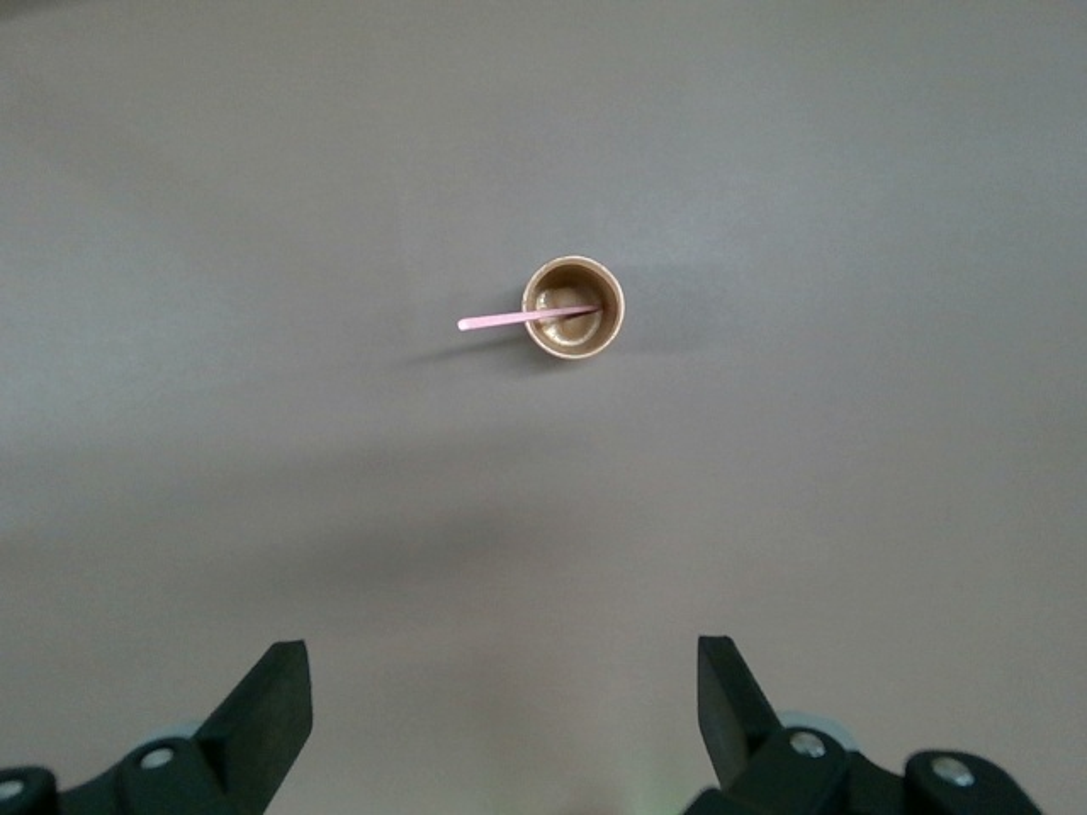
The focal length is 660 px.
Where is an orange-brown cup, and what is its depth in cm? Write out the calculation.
Position in the image: (568, 281)
Edges: (573, 257), (573, 359)
Size in pixels = 359 - 257 = 102 px
Actual size ≈ 9.4 cm
Distance = focal length * actual size / size in pixels = 660 * 9.4 / 102 = 60.8 cm
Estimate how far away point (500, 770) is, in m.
0.70
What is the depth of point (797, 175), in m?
0.61
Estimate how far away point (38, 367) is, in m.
0.66
